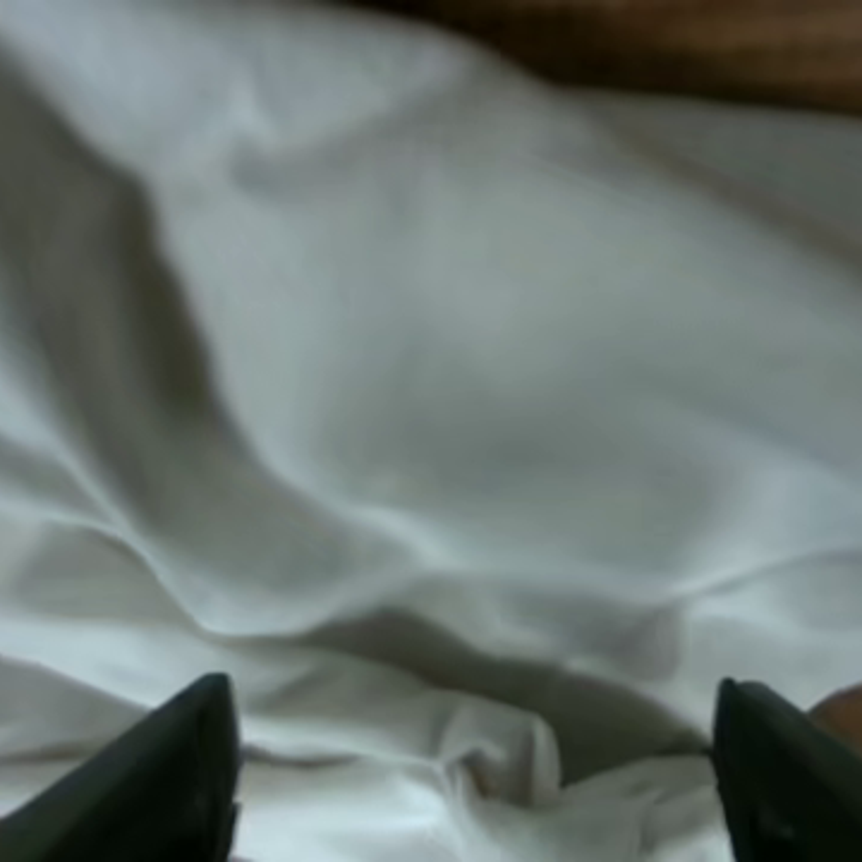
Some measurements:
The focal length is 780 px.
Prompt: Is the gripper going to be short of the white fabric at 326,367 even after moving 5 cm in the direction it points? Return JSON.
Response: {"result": false}

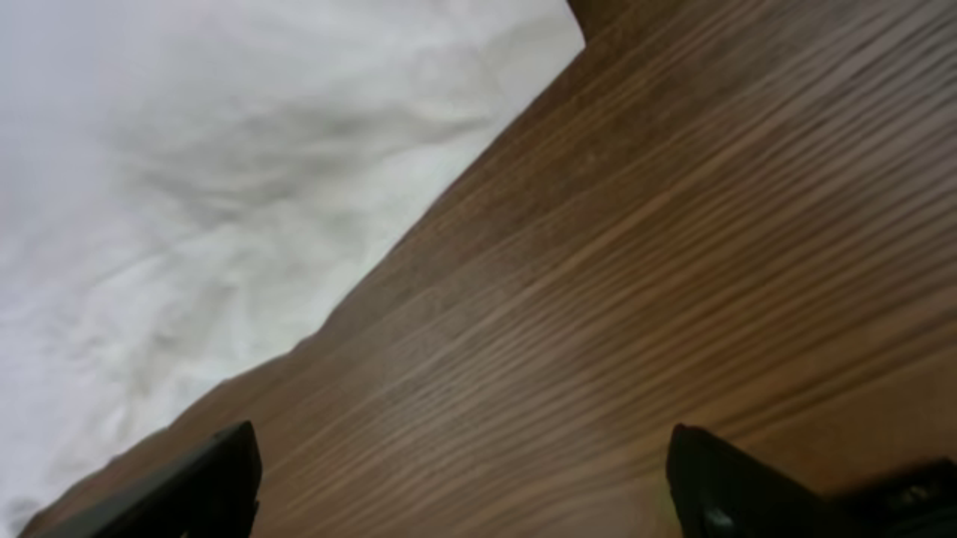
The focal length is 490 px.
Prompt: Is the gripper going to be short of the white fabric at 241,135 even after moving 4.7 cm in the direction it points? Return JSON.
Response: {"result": true}

